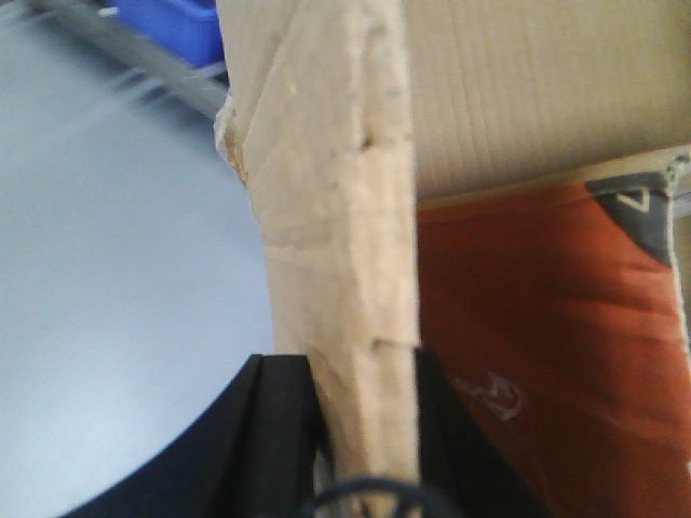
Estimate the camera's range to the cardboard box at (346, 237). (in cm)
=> ~8.3 centimeters
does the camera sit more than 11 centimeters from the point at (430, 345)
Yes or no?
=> yes
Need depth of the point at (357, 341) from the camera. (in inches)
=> ~3.1 inches
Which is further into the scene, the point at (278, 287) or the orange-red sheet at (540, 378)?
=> the orange-red sheet at (540, 378)
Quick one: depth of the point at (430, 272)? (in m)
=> ~0.261 meters
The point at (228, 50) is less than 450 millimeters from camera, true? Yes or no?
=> yes
